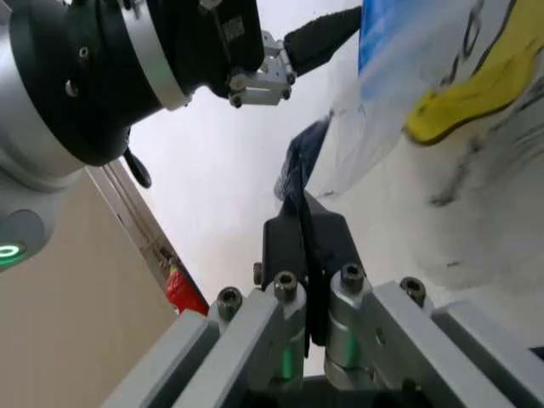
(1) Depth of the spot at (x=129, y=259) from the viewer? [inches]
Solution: Relative to the camera, the spot at (x=129, y=259) sits at a depth of 77.4 inches.
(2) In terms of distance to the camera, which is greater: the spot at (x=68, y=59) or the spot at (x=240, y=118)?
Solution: Comparing the spot at (x=240, y=118) and the spot at (x=68, y=59), the more distant object is the spot at (x=240, y=118).
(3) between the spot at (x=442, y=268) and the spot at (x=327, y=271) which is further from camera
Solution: Given the spot at (x=442, y=268) and the spot at (x=327, y=271), the farther one from the lens is the spot at (x=442, y=268).
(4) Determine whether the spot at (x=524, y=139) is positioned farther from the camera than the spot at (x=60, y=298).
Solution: nope
